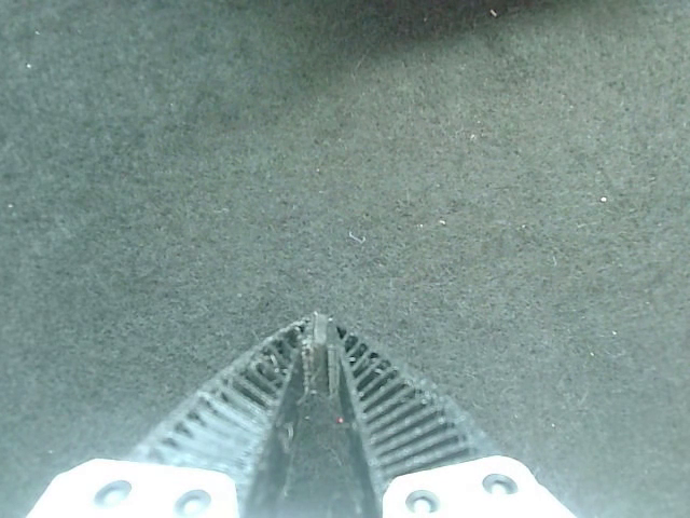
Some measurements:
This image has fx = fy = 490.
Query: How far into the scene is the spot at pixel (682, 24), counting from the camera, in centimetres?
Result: Around 14.9 centimetres
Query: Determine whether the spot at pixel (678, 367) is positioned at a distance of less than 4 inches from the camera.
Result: No
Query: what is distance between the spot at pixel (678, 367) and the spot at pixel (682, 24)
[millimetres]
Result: Around 104 millimetres
